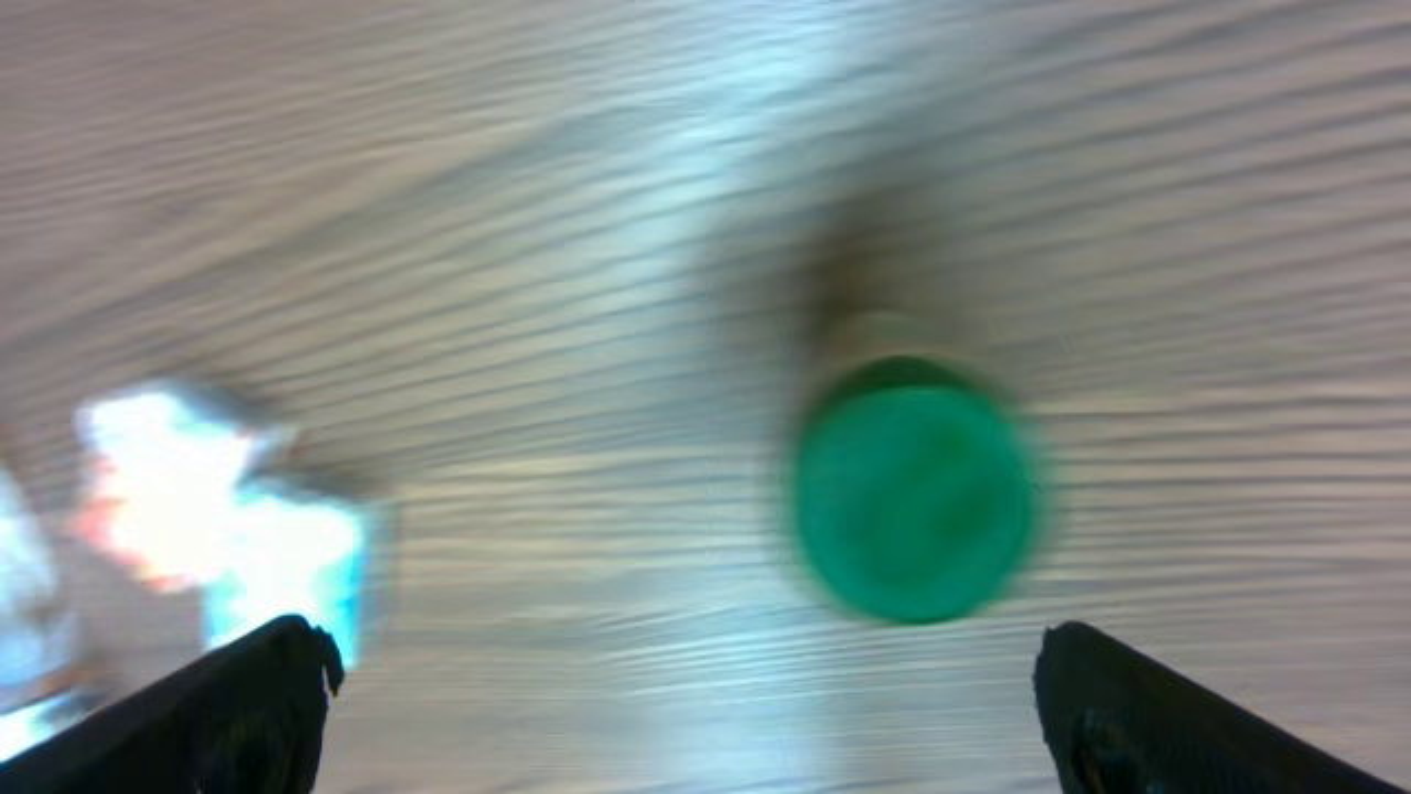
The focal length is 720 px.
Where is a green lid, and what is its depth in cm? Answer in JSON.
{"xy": [913, 492], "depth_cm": 16.3}
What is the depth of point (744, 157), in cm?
23.3
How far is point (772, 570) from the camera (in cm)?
28.0
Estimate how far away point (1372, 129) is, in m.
0.205
